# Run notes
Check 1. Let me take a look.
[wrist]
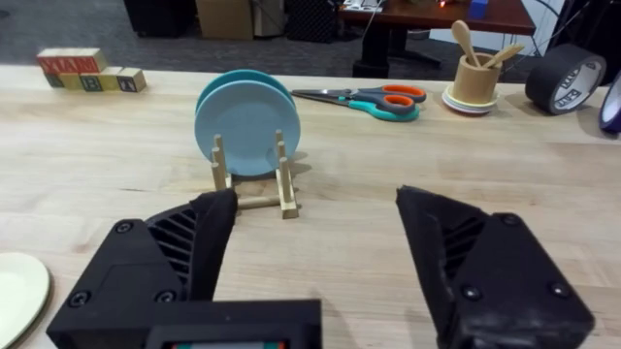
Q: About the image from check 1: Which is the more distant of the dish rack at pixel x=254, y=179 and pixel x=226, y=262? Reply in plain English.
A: The more distant is the dish rack at pixel x=254, y=179.
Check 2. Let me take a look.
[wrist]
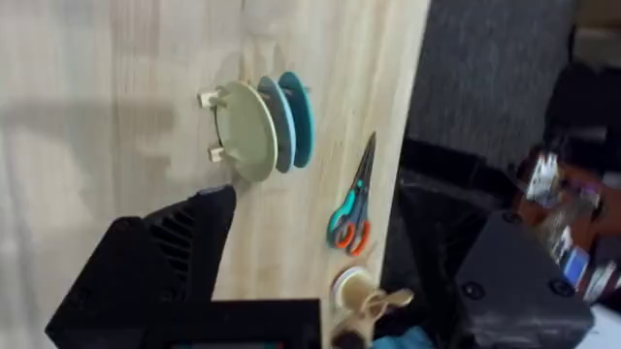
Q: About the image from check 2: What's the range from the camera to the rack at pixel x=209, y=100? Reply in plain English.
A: Somewhere near 0.412 m.
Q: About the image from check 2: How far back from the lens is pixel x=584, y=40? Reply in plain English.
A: Depth: 2.579 m.
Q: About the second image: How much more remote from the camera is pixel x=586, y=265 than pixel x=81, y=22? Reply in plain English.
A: Pixel x=586, y=265 is farther by 1.300 m.
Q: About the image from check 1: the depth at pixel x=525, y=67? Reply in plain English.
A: I'd estimate 2.783 m.
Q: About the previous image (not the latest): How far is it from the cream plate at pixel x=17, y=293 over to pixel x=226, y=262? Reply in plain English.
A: Around 0.176 m, point to point.
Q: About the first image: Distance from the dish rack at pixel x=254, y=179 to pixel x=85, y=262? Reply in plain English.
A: It's about 0.186 m.
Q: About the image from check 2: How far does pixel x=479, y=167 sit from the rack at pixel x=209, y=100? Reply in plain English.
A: Close to 1.265 m.
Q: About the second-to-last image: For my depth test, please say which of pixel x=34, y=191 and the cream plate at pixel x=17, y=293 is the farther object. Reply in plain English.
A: Probably pixel x=34, y=191.
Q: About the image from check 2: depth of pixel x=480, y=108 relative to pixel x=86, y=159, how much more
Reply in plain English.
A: Around 1.934 m, I think.
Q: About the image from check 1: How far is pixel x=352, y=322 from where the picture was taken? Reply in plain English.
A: 0.291 m.
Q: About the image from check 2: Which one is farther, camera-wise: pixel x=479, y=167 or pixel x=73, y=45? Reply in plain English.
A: Looks like pixel x=479, y=167.
